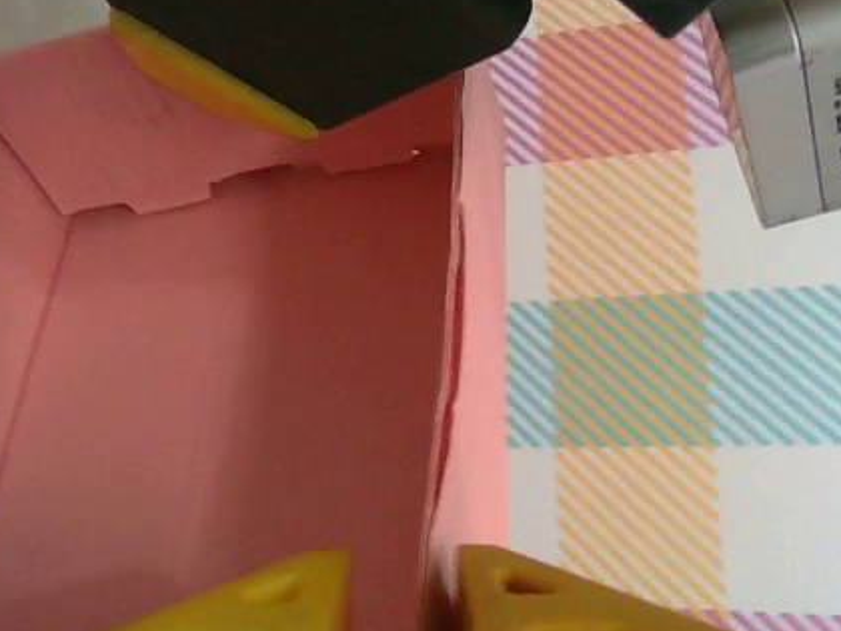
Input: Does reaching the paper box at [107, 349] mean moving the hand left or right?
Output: left
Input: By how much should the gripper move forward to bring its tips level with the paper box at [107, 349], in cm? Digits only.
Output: 7.1
